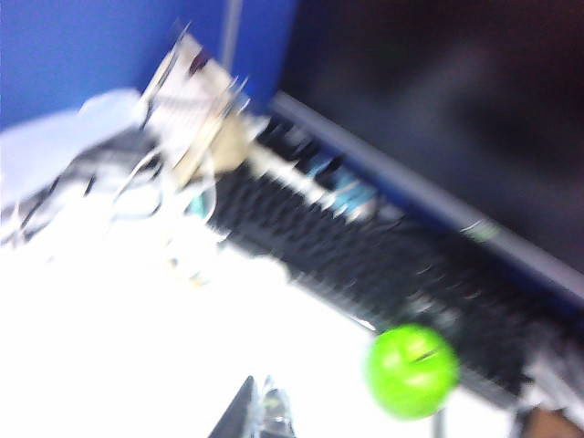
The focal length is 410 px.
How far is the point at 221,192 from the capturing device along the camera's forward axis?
1.771 ft

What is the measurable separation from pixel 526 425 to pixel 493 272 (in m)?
0.183

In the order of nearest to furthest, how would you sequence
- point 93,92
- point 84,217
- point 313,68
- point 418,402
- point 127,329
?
point 418,402 < point 127,329 < point 84,217 < point 313,68 < point 93,92

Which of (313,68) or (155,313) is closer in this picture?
(155,313)

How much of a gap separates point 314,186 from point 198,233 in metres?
0.231

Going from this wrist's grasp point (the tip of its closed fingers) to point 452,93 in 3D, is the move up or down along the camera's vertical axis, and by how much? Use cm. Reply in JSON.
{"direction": "up", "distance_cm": 16.1}

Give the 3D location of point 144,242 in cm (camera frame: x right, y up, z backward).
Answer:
(-17.8, -2.9, -48.5)

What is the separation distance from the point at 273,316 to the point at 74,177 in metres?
0.314

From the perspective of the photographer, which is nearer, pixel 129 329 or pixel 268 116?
pixel 129 329

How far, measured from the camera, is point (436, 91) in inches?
16.72

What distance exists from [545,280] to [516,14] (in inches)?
10.20

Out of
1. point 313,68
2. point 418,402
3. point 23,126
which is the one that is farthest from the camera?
point 23,126

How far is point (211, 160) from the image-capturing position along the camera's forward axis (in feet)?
1.836

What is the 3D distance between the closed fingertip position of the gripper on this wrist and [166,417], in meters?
0.296

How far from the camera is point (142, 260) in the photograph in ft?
1.519

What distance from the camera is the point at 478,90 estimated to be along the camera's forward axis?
1.315 ft

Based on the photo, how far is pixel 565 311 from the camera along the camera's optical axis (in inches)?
21.99

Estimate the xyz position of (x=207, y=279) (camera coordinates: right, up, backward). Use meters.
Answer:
(-0.100, -0.069, -0.465)

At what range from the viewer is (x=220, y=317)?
43.3 centimetres

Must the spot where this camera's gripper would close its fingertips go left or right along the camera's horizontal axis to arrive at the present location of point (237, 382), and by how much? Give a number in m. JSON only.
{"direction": "left", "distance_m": 0.046}

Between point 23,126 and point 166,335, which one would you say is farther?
point 23,126

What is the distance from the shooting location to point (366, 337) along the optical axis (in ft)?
1.520

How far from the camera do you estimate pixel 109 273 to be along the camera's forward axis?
0.439 metres

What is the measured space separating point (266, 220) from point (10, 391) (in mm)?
300

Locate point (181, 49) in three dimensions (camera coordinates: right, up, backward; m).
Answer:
(-0.171, 0.248, -0.616)

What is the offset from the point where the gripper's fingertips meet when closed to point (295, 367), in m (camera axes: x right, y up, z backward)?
(0.007, -0.110, -0.315)

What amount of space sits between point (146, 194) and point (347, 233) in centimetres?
26.8
